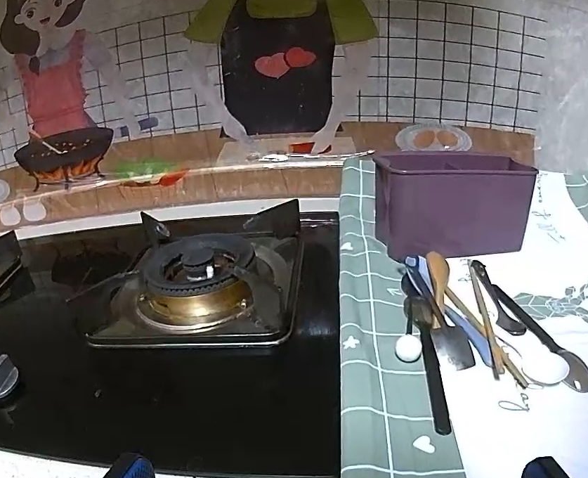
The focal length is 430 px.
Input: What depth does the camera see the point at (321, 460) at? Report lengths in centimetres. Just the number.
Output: 24.6
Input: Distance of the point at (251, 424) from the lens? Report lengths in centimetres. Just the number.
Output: 27.8
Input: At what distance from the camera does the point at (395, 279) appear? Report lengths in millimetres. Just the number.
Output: 442
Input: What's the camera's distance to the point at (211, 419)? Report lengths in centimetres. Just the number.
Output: 28.5
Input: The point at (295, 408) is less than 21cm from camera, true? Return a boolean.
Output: False
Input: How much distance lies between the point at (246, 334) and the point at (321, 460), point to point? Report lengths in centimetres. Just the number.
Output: 14.0
